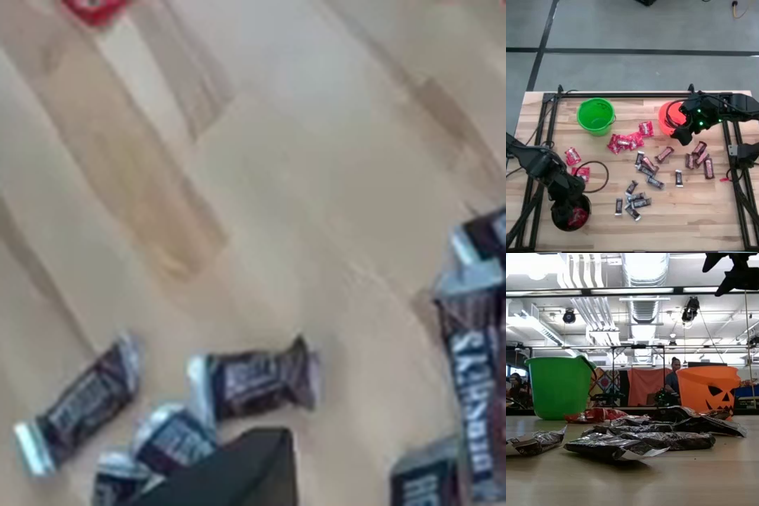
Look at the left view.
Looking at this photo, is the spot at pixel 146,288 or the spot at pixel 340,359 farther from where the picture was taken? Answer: spot at pixel 146,288
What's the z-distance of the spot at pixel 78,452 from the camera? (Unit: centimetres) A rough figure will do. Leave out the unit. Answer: 49
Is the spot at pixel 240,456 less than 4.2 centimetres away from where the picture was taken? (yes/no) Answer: no
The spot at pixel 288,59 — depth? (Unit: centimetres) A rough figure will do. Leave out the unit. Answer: 46
